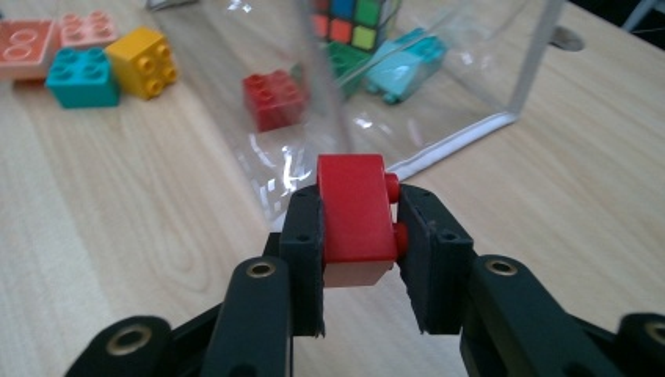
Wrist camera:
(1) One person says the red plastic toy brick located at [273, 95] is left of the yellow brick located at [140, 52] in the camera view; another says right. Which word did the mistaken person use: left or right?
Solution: left
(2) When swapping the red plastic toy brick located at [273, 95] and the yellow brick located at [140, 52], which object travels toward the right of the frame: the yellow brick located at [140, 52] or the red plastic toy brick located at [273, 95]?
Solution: the yellow brick
